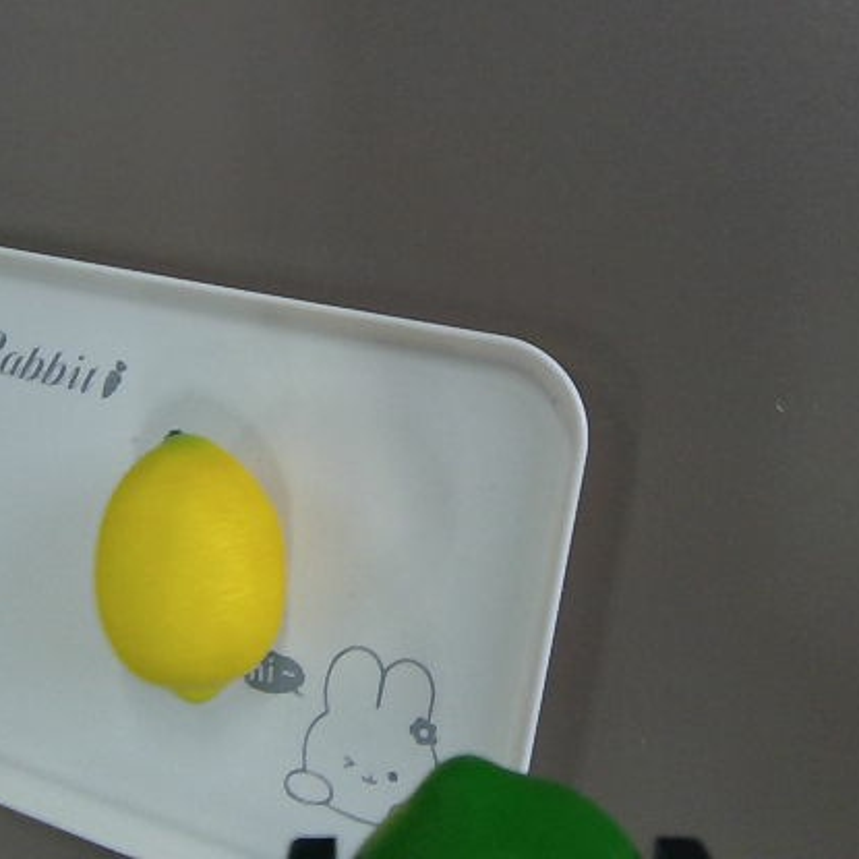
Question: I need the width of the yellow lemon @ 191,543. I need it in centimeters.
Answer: 6.5 centimeters

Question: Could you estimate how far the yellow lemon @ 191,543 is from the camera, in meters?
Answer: 0.324 meters

